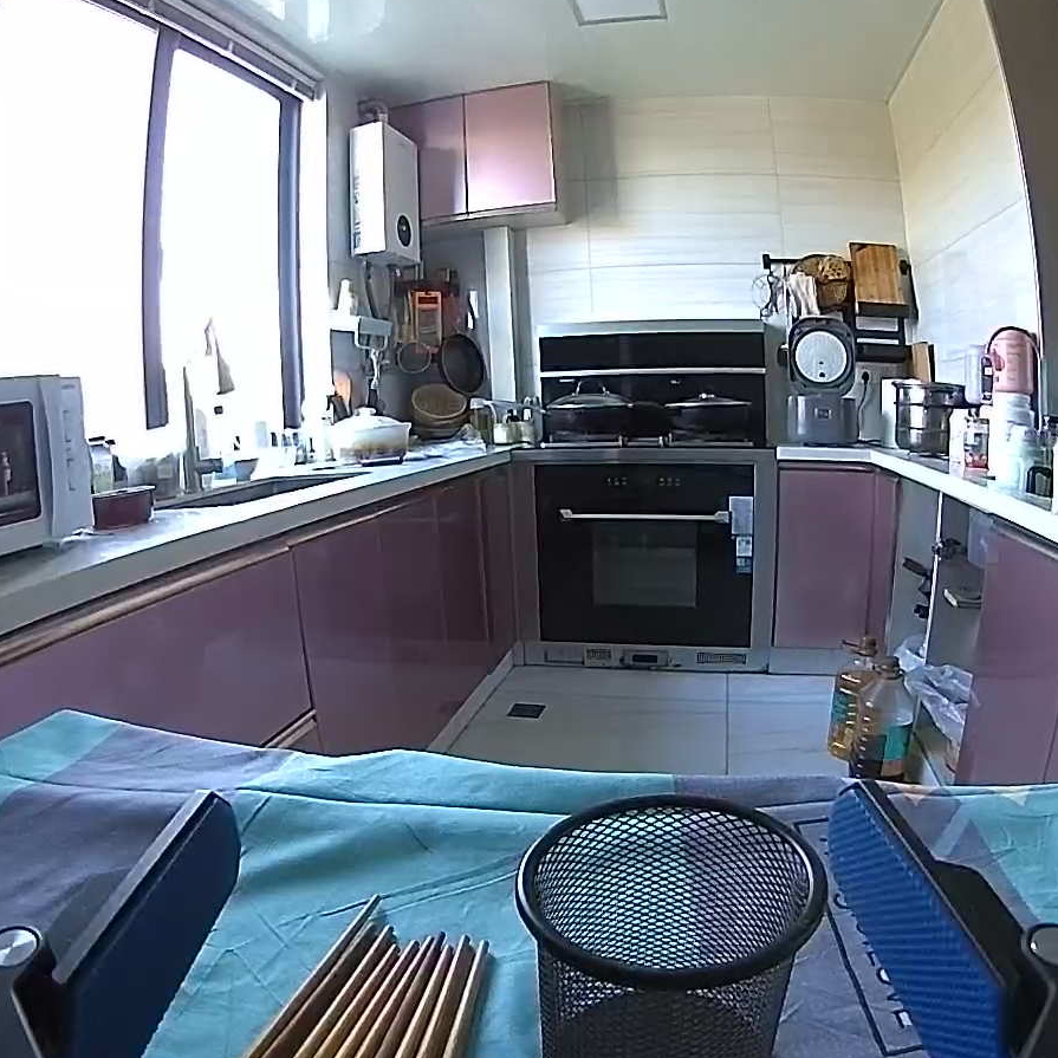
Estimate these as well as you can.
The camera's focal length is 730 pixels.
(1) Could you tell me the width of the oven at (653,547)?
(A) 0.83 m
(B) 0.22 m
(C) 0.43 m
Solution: A
